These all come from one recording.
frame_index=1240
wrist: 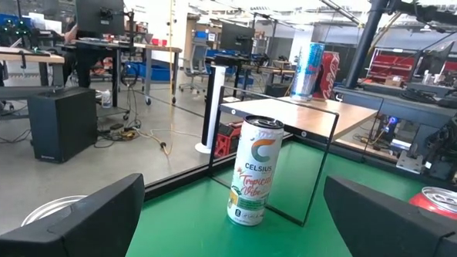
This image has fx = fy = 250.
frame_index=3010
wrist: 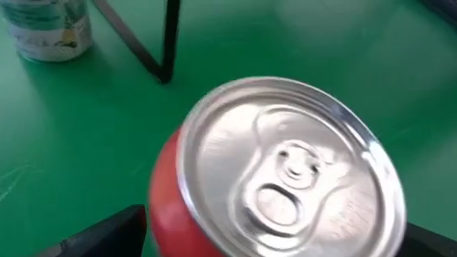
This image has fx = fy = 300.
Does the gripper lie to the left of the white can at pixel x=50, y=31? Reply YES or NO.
NO
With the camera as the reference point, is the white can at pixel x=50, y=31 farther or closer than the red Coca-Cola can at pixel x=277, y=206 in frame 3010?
Farther
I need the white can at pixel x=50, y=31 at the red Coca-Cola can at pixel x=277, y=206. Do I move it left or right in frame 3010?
Right
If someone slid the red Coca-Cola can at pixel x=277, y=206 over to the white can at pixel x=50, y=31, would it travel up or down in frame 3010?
Up
